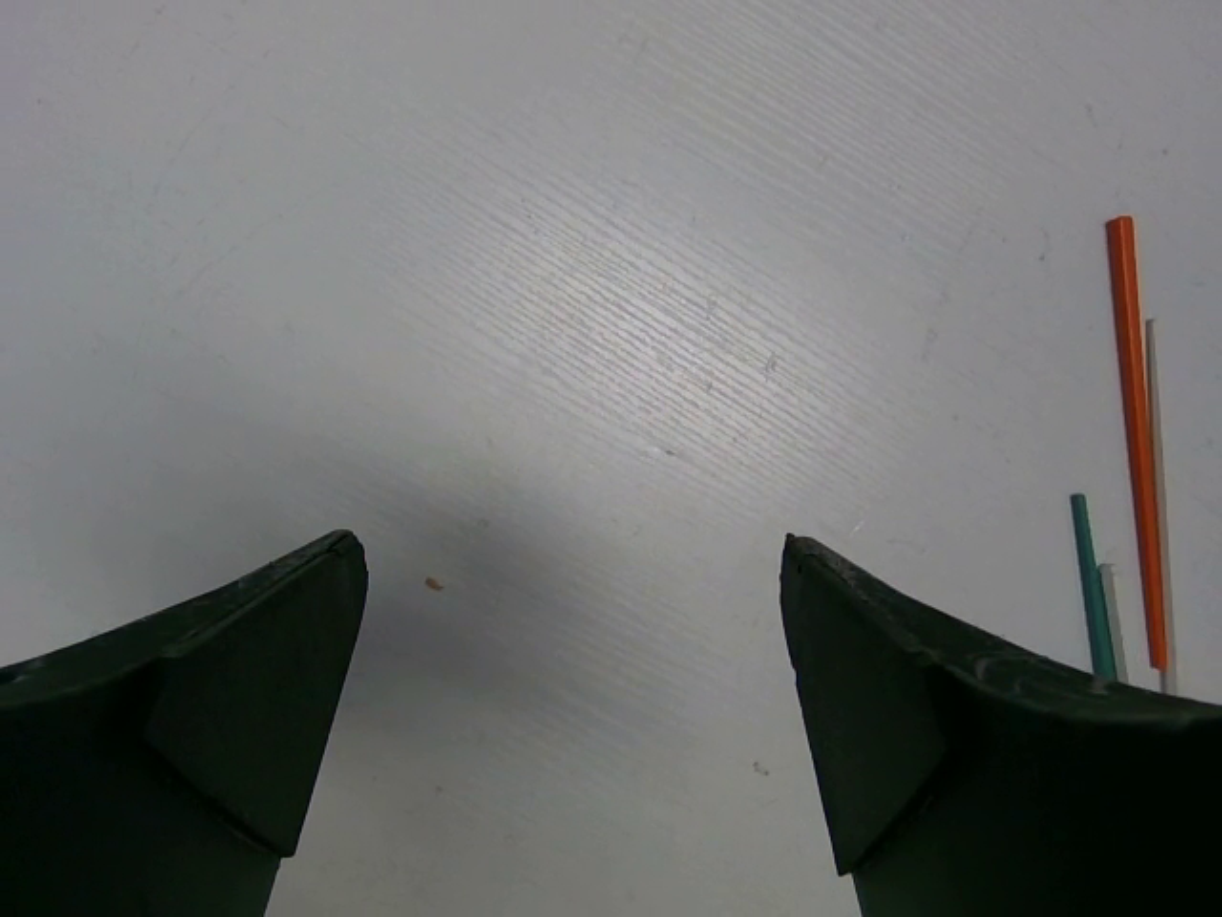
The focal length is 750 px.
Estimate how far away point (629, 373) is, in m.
0.282
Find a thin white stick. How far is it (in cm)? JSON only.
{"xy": [1152, 381], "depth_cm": 30.3}
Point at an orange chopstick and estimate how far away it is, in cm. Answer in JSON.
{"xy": [1121, 234], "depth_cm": 29.3}
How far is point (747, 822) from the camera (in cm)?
29.9
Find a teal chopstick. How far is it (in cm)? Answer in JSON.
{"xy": [1093, 583], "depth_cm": 30.8}
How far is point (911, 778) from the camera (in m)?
0.086
